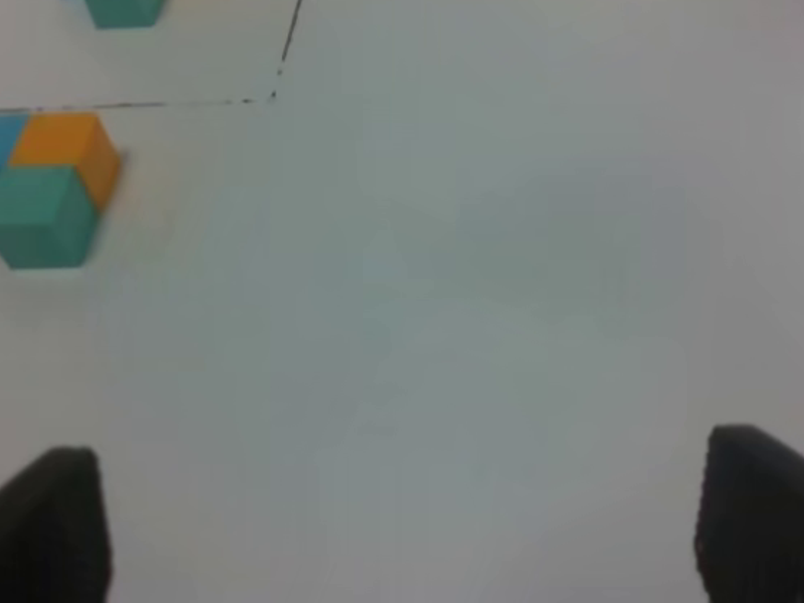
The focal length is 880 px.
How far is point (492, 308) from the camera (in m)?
0.430
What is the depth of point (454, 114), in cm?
52.1
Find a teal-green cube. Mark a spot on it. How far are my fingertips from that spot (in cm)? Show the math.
Where the fingertips would meet: pixel (384, 476), depth ≈ 12.0 cm
Teal-green cube: pixel (39, 219), depth ≈ 45.0 cm
Ahead = object depth - fingertip depth = 45.0 - 12.0 = 33.0 cm
Right of the fingertips ≈ -16.8 cm
Down from the fingertips ≈ -4.9 cm
Distance = sqrt(ahead^2 + right^2 + down^2) = sqrt(33.0^2 + (-16.8)^2 + (-4.9)^2) = 37.4 cm
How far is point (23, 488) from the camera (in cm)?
10.3
